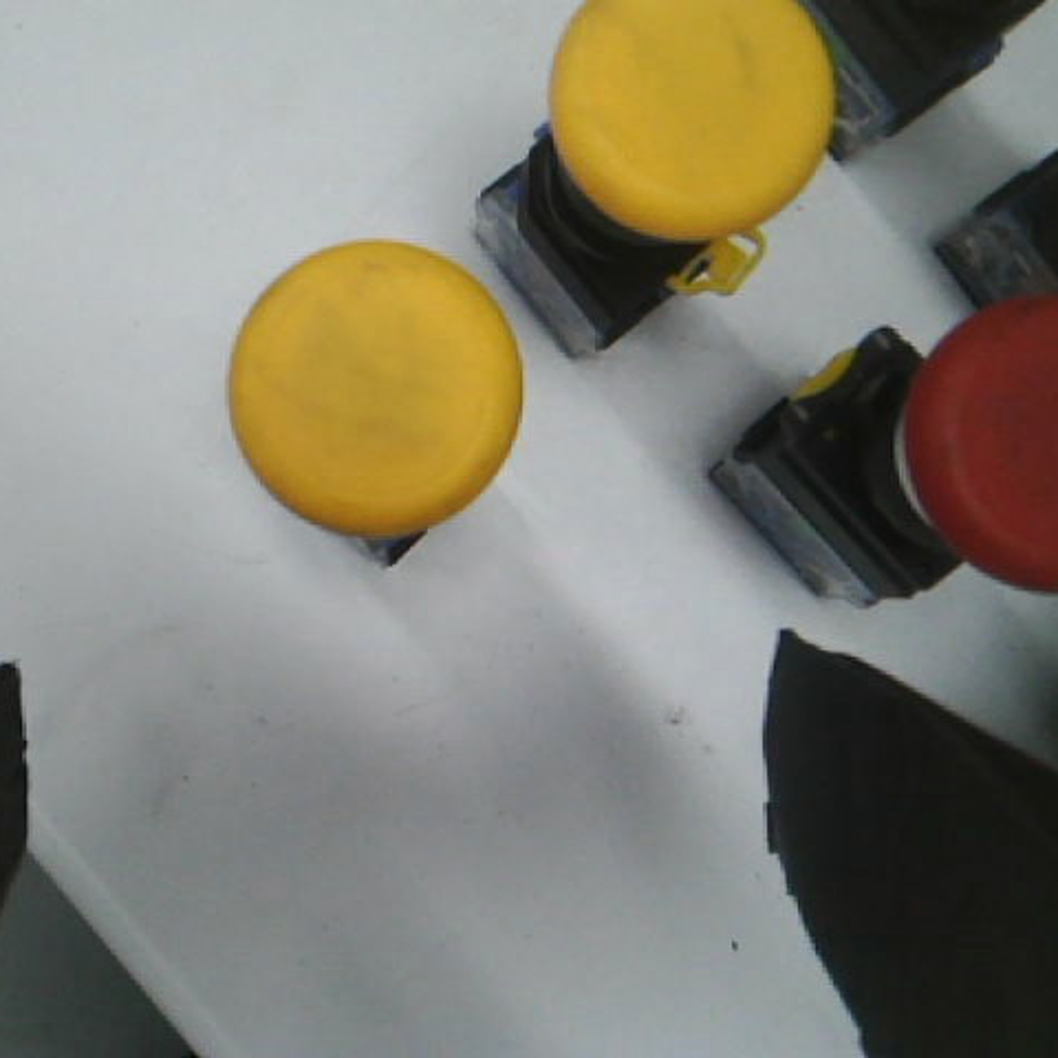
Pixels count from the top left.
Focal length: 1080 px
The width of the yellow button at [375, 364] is 4 cm.
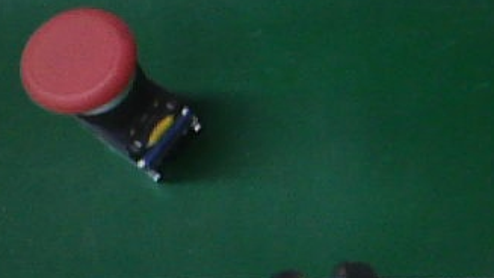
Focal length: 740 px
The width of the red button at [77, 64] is 4 cm.
